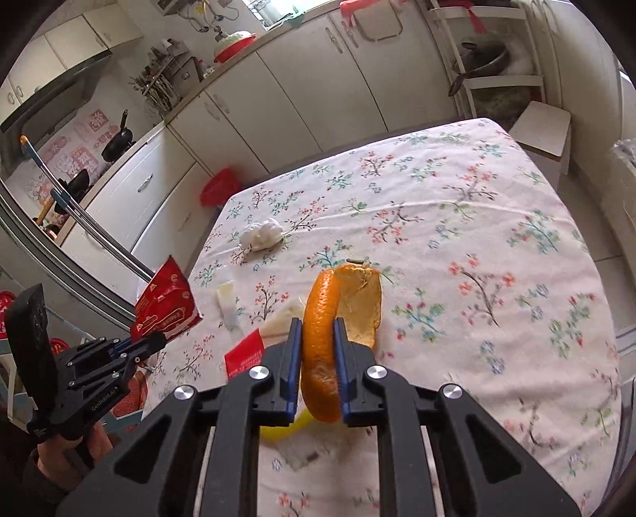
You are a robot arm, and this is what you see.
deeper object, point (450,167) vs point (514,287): point (450,167)
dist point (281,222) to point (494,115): 891 millimetres
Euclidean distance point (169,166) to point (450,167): 1458 millimetres
